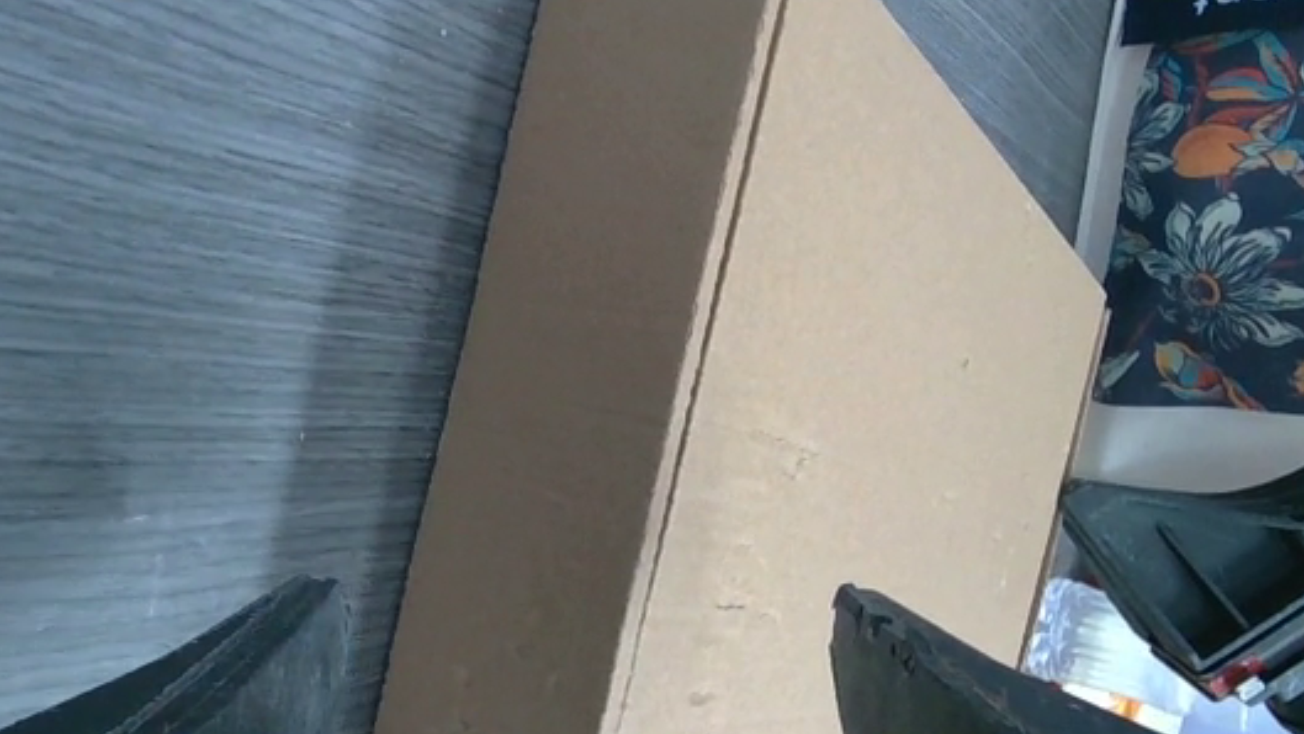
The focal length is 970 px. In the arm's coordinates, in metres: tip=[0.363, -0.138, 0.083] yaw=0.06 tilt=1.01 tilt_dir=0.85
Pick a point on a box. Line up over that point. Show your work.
Box: pixel (785, 333)
Spot straight below the gripper: (329, 519)
Gap right in the image ~ 0.061 m
Gap up in the image ~ 0.036 m
Image right, in the arm's axes = (cos(yaw), sin(yaw)) = (cos(0.06), sin(0.06)) = (0.998, 0.060)
Image up, in the arm's axes = (-sin(yaw), cos(yaw)) = (-0.060, 0.998)
Move = gap right * image right + gap up * image up = 0.061 * (0.998, 0.060) + 0.036 * (-0.060, 0.998) = (0.059, 0.040) m
Target = tip + move = (0.363, -0.138) + (0.059, 0.040) = (0.422, -0.098) m
Distance to move = sqrt(0.059**2 + 0.040**2) = 0.071 m
Already lined up (within 0.02 m)? 0.071 >= 0.02, so no
